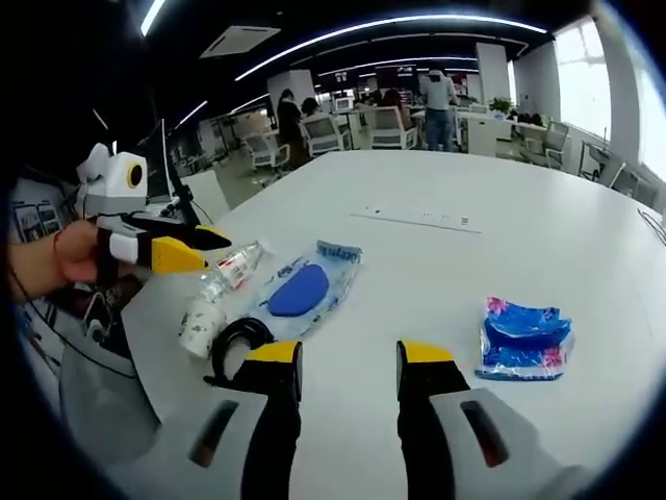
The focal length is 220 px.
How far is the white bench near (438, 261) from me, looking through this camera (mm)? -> 335
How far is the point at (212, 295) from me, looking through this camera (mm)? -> 339
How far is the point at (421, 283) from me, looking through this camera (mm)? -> 307
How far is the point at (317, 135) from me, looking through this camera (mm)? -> 2739
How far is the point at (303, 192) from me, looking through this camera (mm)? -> 693
